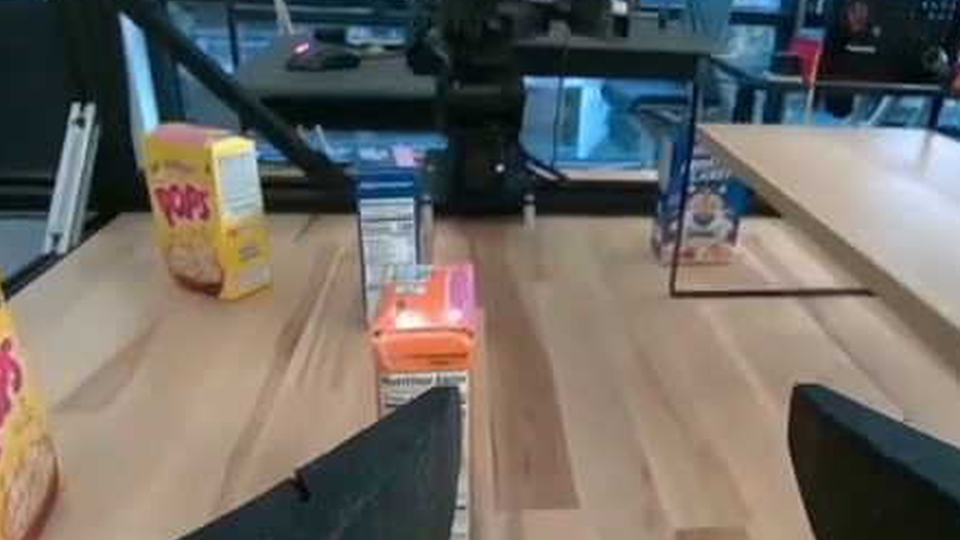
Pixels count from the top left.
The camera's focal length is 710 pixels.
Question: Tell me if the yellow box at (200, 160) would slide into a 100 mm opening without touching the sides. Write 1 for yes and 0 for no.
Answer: 1

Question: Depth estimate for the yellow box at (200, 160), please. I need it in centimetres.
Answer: 50.7 cm

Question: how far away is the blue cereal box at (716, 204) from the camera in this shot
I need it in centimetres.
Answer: 64.6 cm

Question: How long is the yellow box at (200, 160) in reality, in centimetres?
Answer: 12.9 cm

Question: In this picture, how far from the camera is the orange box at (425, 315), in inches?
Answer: 11.4 in

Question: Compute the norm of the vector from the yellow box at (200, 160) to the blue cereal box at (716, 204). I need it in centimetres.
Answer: 42.4 cm

